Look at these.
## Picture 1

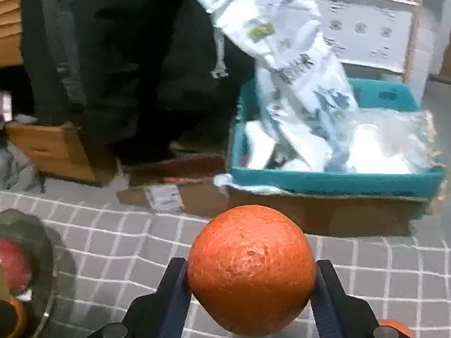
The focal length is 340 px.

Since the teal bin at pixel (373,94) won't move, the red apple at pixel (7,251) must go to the right in the image to meet it.
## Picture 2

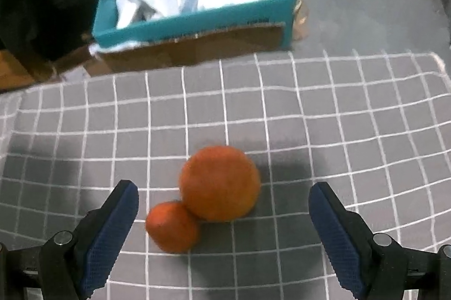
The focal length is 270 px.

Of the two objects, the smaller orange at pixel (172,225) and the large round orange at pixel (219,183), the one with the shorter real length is the smaller orange.
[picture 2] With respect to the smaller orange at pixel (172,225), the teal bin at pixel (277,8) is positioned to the right in the frame.
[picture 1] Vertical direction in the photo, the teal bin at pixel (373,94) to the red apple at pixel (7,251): down.
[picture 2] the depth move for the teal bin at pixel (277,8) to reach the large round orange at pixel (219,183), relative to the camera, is closer
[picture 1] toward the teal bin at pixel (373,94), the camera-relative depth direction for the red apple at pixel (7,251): farther
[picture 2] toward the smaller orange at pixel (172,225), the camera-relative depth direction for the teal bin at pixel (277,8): closer
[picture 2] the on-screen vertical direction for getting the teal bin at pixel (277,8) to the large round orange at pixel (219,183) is down
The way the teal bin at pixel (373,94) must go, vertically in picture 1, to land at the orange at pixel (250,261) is down.
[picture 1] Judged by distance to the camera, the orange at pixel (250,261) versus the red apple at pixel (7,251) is closer.
